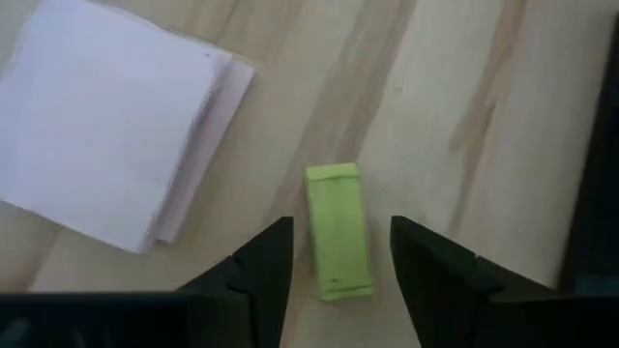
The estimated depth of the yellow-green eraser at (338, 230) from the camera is 117 mm.
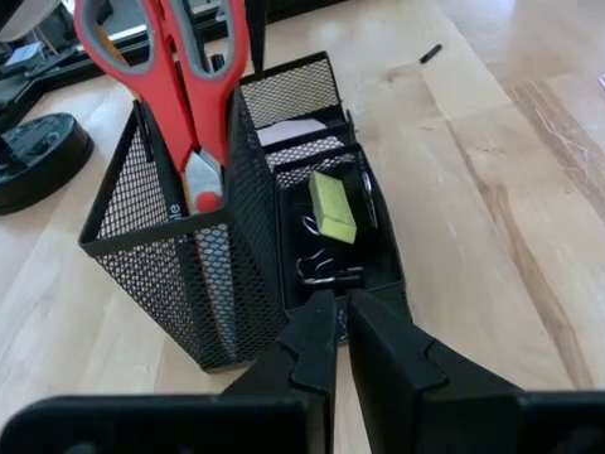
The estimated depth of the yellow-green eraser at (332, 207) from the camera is 212 mm.
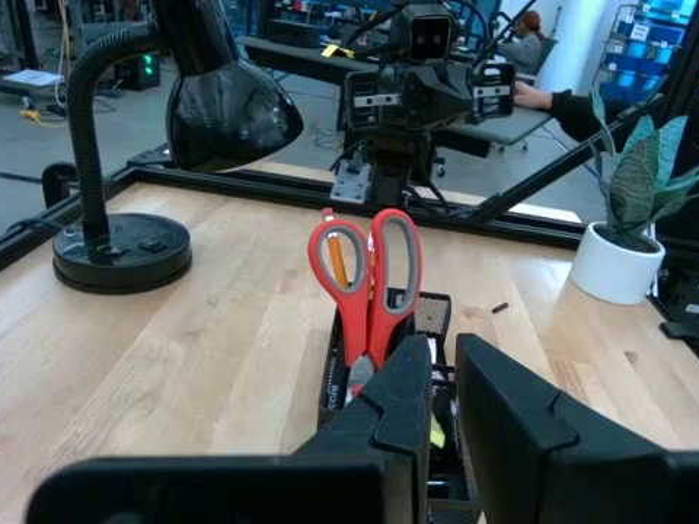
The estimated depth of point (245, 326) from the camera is 444 mm.
